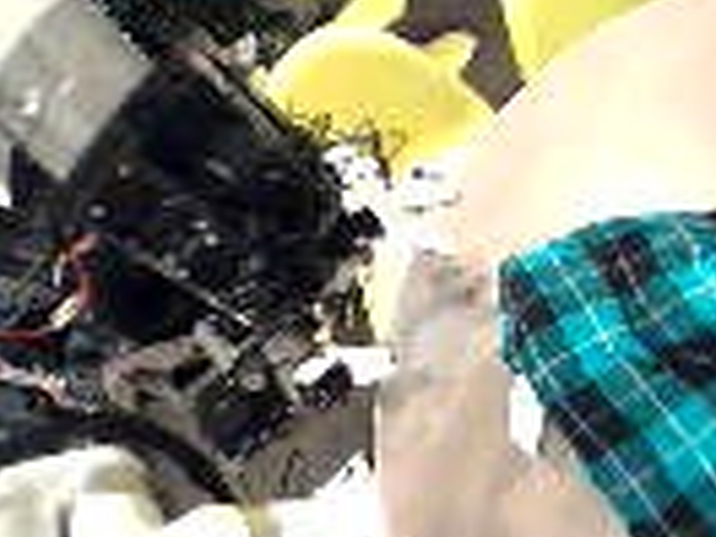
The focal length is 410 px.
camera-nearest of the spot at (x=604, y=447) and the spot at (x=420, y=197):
spot at (x=604, y=447)
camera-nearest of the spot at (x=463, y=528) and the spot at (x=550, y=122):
spot at (x=463, y=528)
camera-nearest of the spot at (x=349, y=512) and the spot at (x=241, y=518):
spot at (x=241, y=518)
